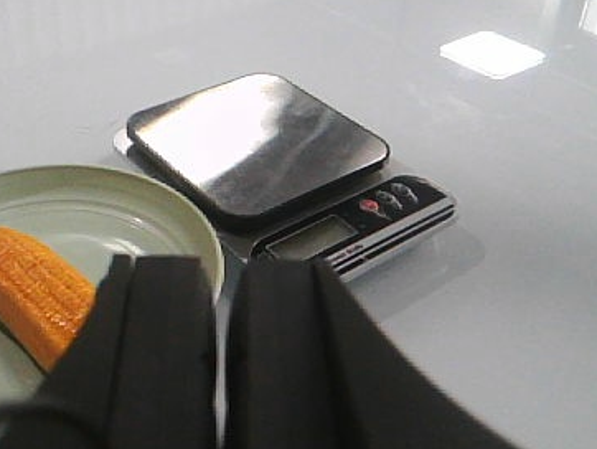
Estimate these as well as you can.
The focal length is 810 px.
Check: pixel x=416, y=418 nearer than 3 centimetres to camera? No
Is pixel x=119, y=392 nearer to the point the photo was taken from than pixel x=535, y=263? Yes
Depth of pixel x=518, y=0 from the viewer? Tell me briefly. Estimated at 84.8 centimetres.
distance camera pixel x=121, y=438
Tell me briefly. The camera is 7.9 centimetres from pixel x=121, y=438.
is the camera less than 4 centimetres away from pixel x=342, y=410 No
Can you measure pixel x=535, y=263 to pixel x=121, y=438? Tell me briefly. Looks like 46.8 centimetres.
In this picture, how far from the camera is pixel x=253, y=342? Tell me briefly. Close to 9.7 centimetres.
how far pixel x=518, y=0 from pixel x=342, y=410
Tell me briefly. It comes to 83.5 centimetres.
